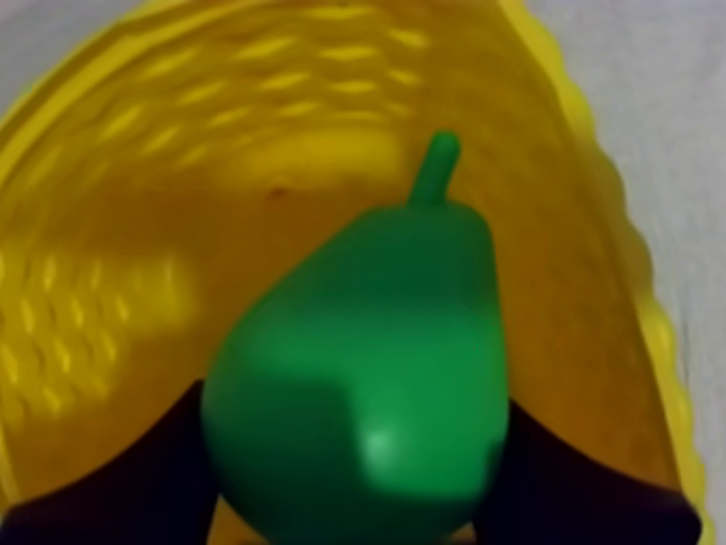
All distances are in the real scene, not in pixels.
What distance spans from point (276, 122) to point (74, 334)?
114 mm

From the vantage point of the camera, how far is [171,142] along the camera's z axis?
0.20 metres

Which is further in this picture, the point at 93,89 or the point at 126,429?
the point at 126,429

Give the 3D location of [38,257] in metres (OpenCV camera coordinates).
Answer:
(-0.119, -0.006, 0.181)

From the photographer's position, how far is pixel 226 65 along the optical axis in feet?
0.57

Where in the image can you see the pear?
(355, 392)

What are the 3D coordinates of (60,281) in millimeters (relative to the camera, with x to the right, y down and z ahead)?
(-115, 3, 192)

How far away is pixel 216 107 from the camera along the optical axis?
192mm

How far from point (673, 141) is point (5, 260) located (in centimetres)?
27.7

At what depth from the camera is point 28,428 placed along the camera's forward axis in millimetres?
163

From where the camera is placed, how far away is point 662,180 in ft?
0.73

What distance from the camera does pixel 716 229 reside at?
216mm

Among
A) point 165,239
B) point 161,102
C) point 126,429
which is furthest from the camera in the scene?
point 165,239

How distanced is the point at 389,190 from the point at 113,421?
143 millimetres

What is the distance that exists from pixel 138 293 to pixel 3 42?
21.0cm

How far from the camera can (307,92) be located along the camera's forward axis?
0.20 metres

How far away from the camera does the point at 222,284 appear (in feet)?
0.77
